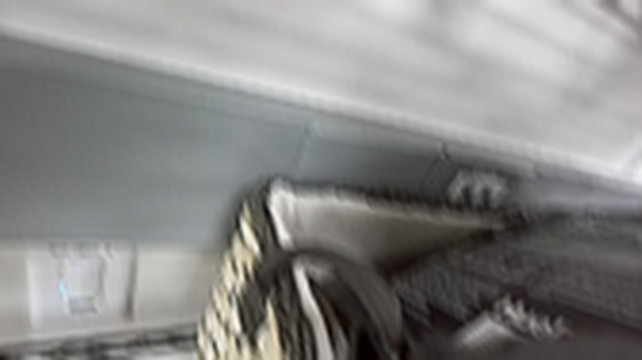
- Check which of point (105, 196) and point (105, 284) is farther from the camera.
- point (105, 284)
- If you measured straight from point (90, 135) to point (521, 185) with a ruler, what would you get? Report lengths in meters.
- 0.389 m
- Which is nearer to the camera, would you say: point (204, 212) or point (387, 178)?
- point (204, 212)
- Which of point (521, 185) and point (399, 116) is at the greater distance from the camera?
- point (521, 185)
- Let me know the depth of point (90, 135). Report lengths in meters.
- 0.197 m
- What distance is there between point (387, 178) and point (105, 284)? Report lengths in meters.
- 0.278 m
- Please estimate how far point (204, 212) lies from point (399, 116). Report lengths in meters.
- 0.191 m
